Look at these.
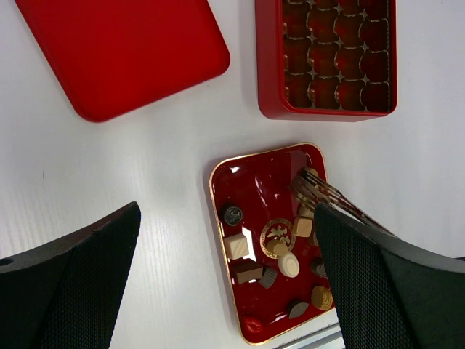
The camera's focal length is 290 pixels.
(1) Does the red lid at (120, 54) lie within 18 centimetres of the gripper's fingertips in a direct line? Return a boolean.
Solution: false
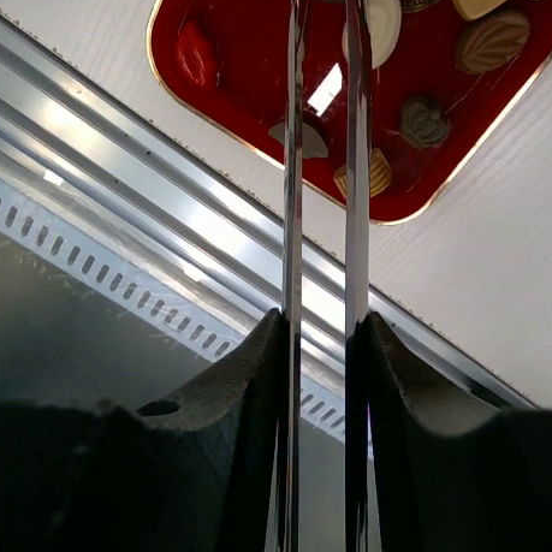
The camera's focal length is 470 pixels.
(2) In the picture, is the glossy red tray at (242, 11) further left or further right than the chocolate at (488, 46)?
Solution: left
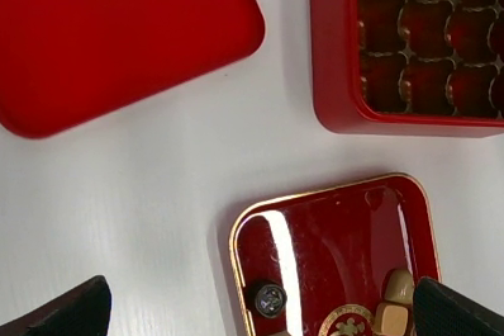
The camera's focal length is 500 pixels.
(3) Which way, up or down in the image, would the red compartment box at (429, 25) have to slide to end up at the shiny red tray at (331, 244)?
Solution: down
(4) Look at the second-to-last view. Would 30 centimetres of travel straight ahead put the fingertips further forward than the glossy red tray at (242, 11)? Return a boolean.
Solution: true
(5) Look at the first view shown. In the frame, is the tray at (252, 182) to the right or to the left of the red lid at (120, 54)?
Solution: right
